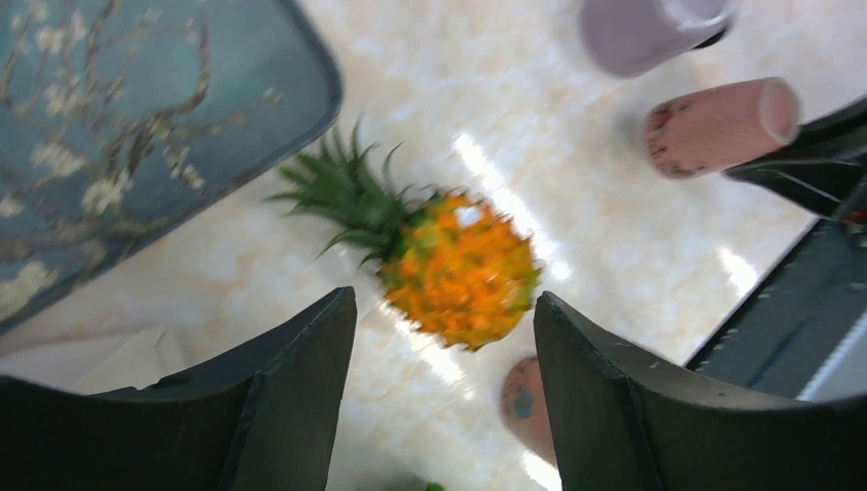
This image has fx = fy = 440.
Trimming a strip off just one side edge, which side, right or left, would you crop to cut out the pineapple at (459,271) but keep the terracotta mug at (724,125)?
left
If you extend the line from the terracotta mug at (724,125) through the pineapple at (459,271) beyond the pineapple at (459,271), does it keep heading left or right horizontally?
left
